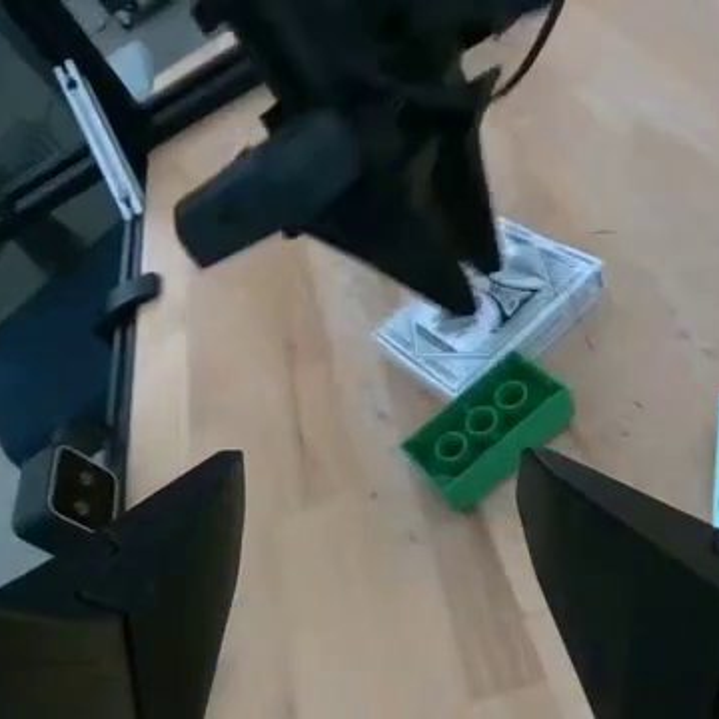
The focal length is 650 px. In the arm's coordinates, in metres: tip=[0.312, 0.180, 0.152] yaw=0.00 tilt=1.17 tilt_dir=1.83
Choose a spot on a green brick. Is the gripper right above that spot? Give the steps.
Green brick: pixel (502, 420)
Going straight down, the gripper lands at: (595, 693)
Gap right in the picture: about -0.004 m
Gap up in the picture: about 0.097 m
Picture right, in the arm's axes = (cos(yaw), sin(yaw)) = (cos(0.00), sin(0.00)) = (1.000, 0.000)
Picture up, in the arm's axes = (-sin(yaw), cos(yaw)) = (0.000, 1.000)
Move = gap right * picture right + gap up * picture up = -0.004 * (1.000, 0.000) + 0.097 * (0.000, 1.000) = (-0.004, 0.097) m
New position = tip + move = (0.312, 0.180) + (-0.004, 0.097) = (0.308, 0.277) m
Distance to move = sqrt((-0.004)^2 + 0.097^2) = 0.097 m
Lined up (within 0.02 m)? 0.097 >= 0.02, so no
